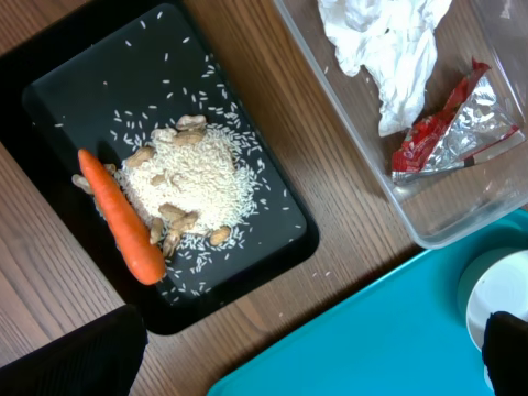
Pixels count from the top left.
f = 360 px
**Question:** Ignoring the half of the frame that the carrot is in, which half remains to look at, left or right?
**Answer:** right

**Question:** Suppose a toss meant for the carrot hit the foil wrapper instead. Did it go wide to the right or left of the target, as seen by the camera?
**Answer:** right

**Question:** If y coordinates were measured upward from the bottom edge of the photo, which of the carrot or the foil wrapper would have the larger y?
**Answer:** the foil wrapper

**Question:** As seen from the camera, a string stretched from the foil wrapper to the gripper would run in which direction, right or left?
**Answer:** left

